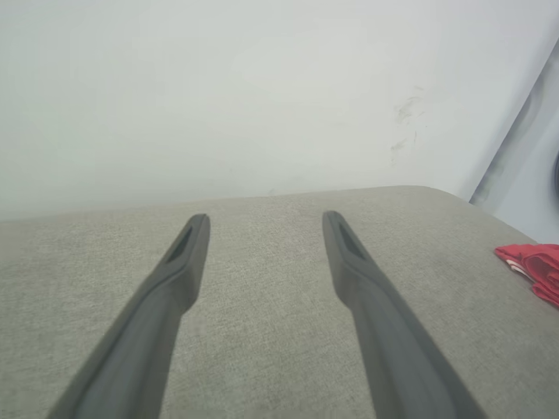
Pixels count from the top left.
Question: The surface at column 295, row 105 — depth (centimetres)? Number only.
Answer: 56.0

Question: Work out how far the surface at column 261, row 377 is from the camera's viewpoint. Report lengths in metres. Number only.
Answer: 0.190

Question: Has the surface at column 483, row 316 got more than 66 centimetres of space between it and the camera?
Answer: No.

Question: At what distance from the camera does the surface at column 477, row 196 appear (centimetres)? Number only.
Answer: 104.8

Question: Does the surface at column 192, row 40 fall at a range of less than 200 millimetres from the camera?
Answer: No.

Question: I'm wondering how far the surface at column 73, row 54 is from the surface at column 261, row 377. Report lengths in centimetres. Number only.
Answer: 46.2

